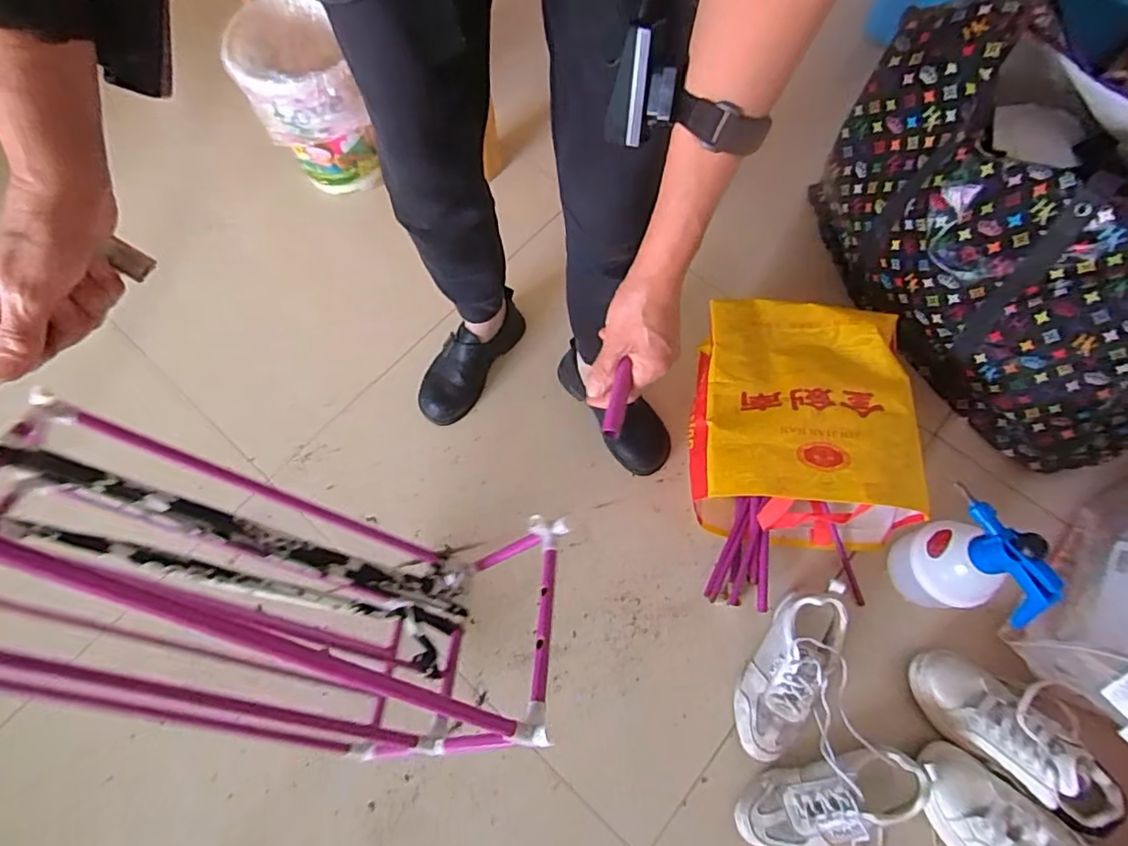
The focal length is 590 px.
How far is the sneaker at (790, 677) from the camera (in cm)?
83.8
